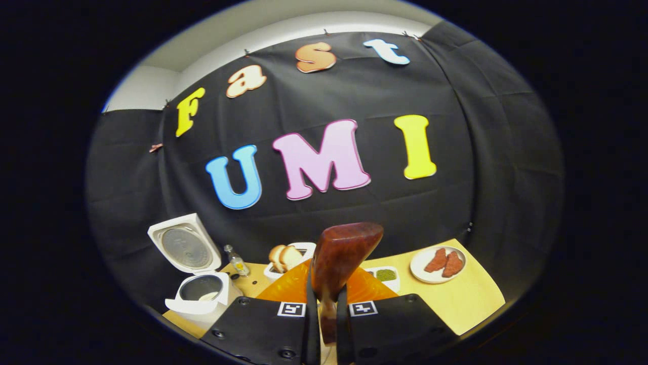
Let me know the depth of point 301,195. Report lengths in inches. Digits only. 26.3
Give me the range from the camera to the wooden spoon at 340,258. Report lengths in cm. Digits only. 7.1
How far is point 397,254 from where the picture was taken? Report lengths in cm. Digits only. 65.3
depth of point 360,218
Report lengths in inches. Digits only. 25.7
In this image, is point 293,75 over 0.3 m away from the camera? Yep
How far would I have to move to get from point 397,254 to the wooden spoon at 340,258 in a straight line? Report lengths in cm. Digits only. 74.7
